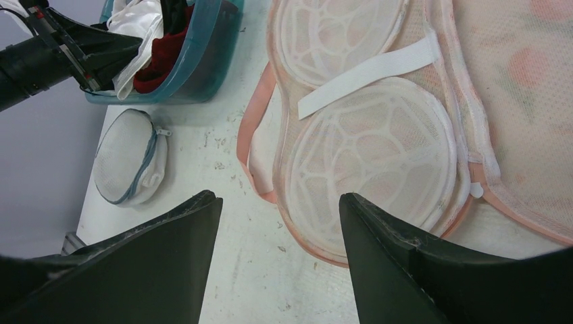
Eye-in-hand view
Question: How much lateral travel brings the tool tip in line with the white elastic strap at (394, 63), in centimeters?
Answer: right by 9.3 centimeters

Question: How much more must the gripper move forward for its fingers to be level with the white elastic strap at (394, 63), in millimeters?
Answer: 130 millimeters

